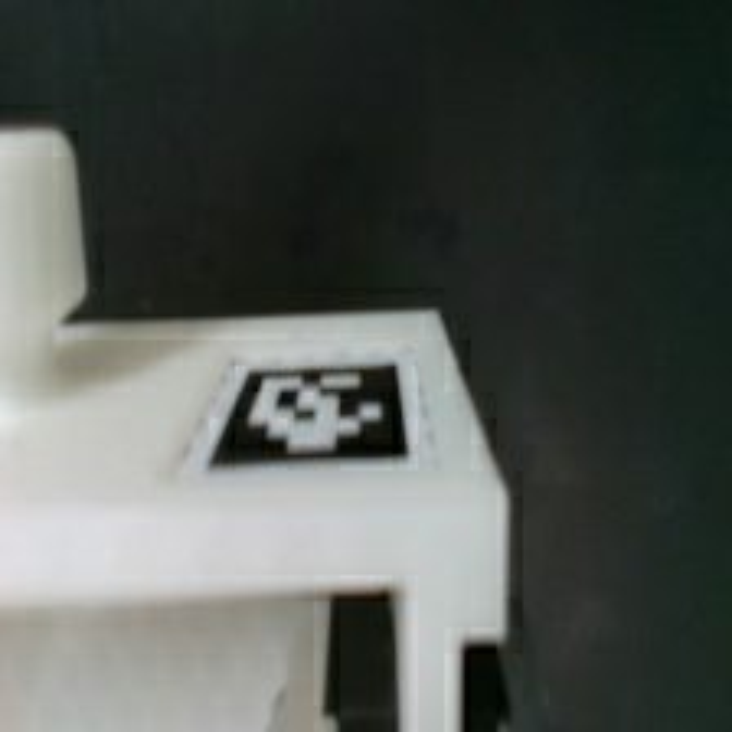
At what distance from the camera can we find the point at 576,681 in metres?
0.147

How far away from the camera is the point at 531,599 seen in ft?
0.468

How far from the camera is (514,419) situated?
0.436 feet

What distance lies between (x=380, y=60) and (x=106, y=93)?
63 mm

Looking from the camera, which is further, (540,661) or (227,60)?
(540,661)

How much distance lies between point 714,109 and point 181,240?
12.6 cm

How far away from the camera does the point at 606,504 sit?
137 mm

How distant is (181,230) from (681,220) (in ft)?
0.393

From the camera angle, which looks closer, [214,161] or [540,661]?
[214,161]

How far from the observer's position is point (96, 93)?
0.391 feet

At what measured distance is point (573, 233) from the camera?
124 millimetres

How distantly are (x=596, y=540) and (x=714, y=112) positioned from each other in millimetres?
65

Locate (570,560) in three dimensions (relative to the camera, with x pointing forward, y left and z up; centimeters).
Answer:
(14.0, -5.4, -3.1)

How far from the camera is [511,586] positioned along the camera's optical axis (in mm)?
142

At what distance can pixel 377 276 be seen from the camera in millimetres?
126

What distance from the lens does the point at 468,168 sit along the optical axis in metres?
0.122

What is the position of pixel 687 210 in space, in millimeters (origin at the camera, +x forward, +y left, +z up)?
(123, -75, 20)

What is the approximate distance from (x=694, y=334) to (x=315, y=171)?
96 millimetres

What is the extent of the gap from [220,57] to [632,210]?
9.8 centimetres

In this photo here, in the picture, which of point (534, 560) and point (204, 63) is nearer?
point (204, 63)

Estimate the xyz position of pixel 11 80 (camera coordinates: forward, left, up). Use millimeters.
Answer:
(119, 83, 36)
